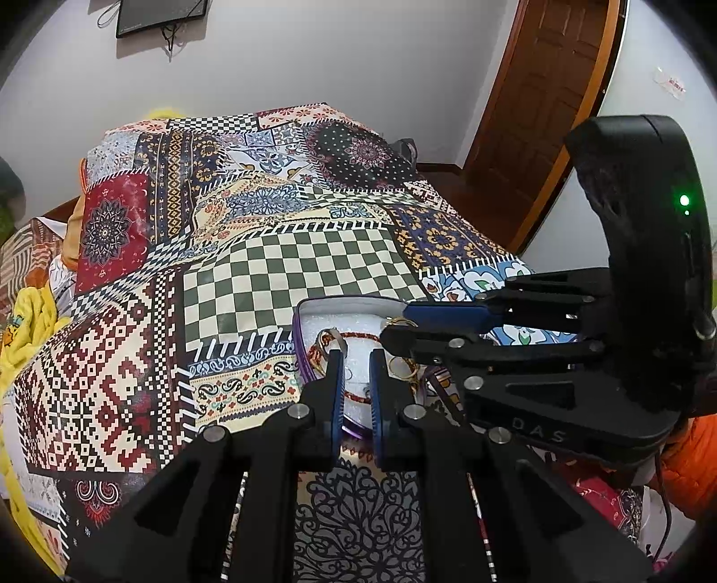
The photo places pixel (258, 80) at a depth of 95 cm.
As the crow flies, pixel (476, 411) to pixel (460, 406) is 10 cm.
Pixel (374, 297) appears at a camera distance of 19 cm.
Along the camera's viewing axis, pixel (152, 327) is 17 cm out.
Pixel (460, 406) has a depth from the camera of 17 cm.
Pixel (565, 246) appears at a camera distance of 94 cm.
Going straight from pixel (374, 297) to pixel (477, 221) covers 178 cm.
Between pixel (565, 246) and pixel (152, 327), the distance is 133 cm.
